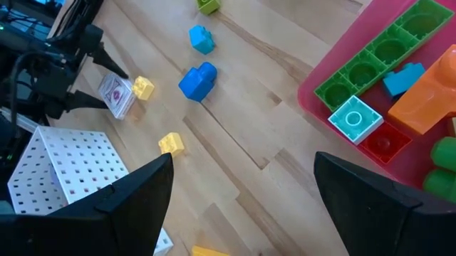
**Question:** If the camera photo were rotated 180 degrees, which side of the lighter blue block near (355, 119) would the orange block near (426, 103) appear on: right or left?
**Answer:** Left.

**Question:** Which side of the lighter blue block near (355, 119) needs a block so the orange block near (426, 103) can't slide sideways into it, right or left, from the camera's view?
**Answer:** Right.

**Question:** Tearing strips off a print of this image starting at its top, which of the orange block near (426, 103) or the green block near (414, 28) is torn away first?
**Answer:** The green block.

